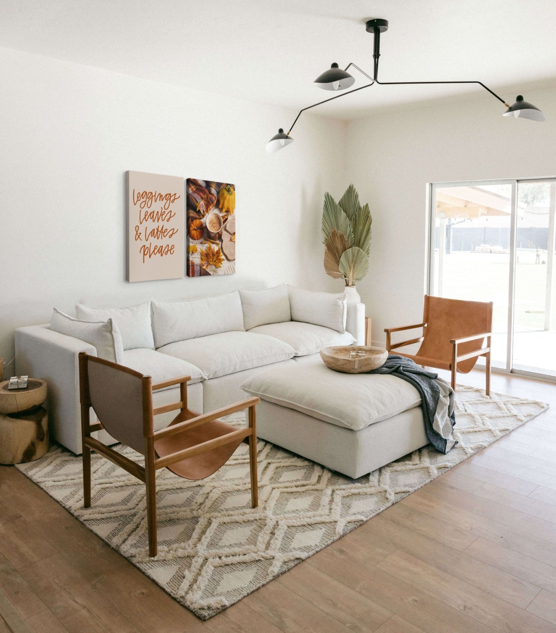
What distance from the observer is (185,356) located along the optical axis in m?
3.96

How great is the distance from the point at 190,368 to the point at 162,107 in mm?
2290

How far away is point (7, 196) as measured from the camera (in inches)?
145

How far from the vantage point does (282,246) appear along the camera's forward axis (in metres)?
5.70

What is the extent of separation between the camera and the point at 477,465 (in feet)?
10.4

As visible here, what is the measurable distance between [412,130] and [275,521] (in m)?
4.49

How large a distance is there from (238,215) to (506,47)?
2.64 meters

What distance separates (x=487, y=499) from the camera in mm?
2789

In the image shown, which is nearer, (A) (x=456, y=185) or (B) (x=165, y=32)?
(B) (x=165, y=32)

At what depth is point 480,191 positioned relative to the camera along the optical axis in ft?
17.5

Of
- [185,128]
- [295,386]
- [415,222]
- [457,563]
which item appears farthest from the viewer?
[415,222]

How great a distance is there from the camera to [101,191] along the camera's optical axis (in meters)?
4.19

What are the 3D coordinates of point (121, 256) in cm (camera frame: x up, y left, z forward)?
(49, 127, 438)

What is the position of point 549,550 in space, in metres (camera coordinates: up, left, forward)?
(-1.02, -1.19, 2.35)

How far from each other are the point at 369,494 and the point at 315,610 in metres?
0.94

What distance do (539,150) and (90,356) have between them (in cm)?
433

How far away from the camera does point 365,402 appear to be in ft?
9.66

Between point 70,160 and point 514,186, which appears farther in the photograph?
point 514,186

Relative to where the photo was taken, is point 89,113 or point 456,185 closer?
point 89,113

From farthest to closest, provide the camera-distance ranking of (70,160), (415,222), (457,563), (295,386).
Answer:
(415,222), (70,160), (295,386), (457,563)

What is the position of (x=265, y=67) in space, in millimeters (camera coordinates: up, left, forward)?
(1882, 95, 4074)

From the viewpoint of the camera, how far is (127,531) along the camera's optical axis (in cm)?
244

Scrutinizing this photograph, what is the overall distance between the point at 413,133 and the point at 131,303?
3402mm
